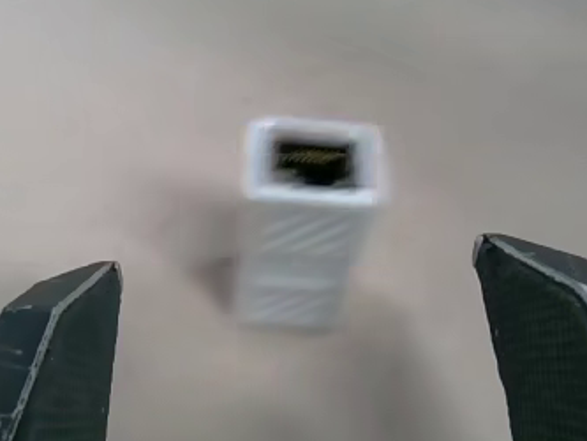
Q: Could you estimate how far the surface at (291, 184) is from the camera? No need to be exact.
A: 10 centimetres
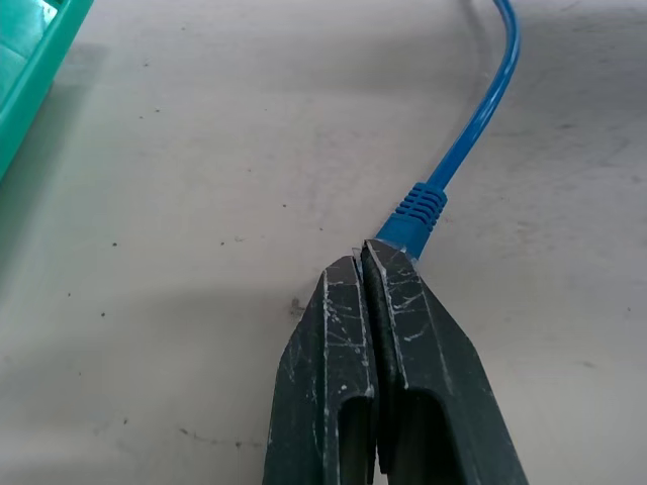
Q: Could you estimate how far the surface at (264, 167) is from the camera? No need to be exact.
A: 13 centimetres
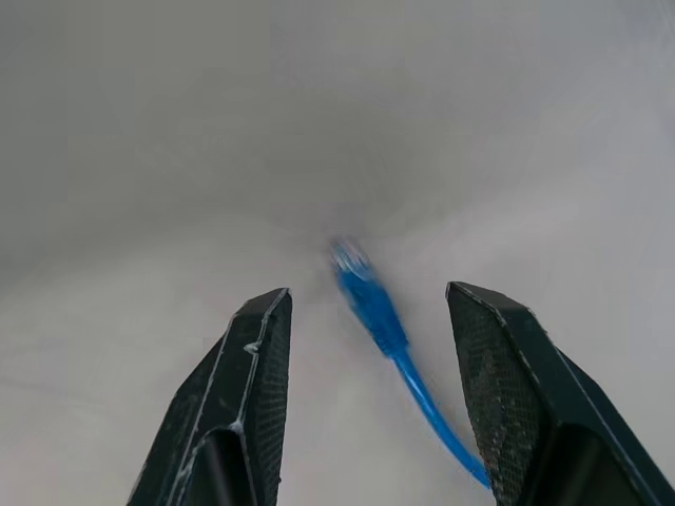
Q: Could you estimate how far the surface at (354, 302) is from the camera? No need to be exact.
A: 13 centimetres
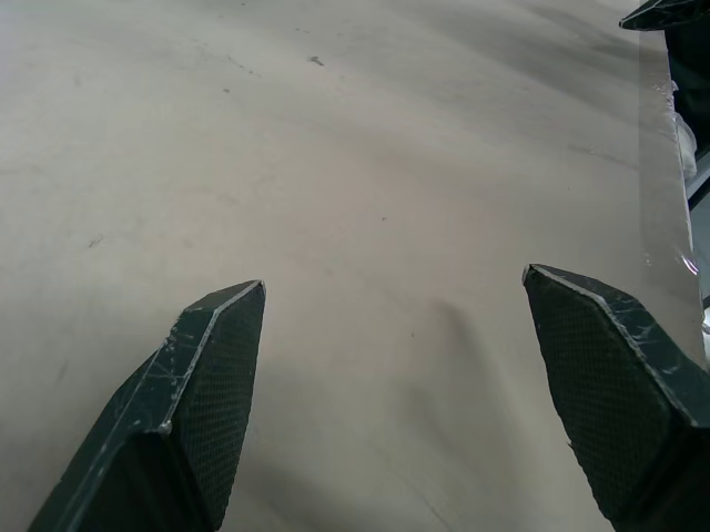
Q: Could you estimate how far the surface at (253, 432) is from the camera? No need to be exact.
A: 9 centimetres
